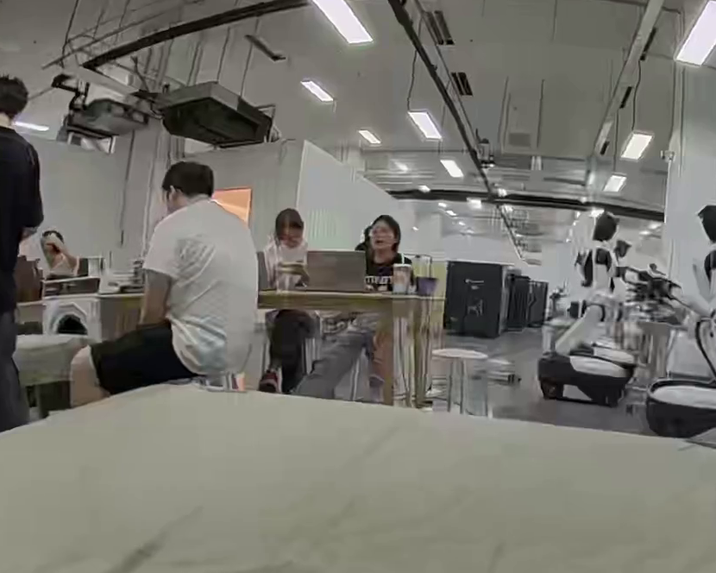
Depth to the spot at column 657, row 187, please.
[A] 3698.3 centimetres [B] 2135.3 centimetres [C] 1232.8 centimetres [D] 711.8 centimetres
[D]
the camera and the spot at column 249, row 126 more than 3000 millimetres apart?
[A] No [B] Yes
[B]
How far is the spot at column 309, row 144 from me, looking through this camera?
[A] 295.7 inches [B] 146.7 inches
[A]
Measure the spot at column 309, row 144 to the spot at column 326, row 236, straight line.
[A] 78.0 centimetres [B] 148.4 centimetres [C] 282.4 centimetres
[B]
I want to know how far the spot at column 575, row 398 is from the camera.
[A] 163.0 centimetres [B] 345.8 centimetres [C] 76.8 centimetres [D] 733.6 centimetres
[B]
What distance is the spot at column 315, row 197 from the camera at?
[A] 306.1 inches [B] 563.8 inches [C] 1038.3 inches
[A]
